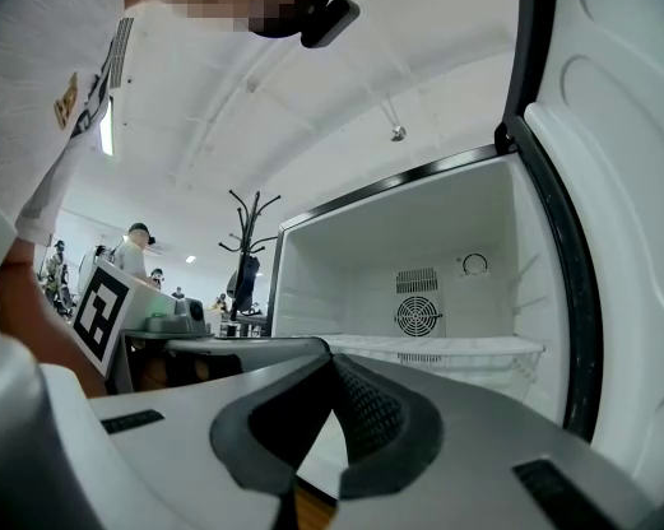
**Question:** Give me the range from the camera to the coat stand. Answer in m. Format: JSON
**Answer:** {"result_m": 1.22}

